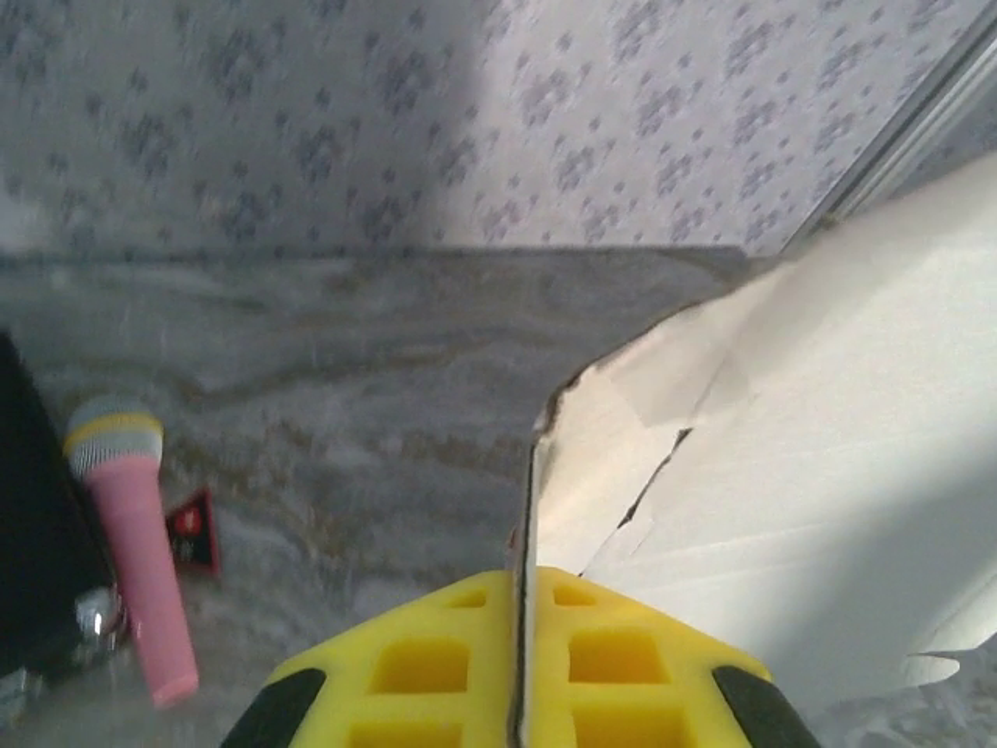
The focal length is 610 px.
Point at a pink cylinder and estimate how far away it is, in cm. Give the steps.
Position in the image: (122, 483)
Opposite edges: (117, 459), (188, 693)
Apparent span = sqrt((188 - 117)^2 + (693 - 459)^2) = 245 px
Real span ≈ 13.4 cm
Distance from the camera = focal length * real span / apparent span = 610 * 13.4 / 245 = 33.4 cm
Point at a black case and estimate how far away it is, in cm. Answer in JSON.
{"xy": [59, 606], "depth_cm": 27.9}
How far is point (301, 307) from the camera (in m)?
0.505
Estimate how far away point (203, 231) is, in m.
0.496
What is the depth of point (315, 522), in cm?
40.3
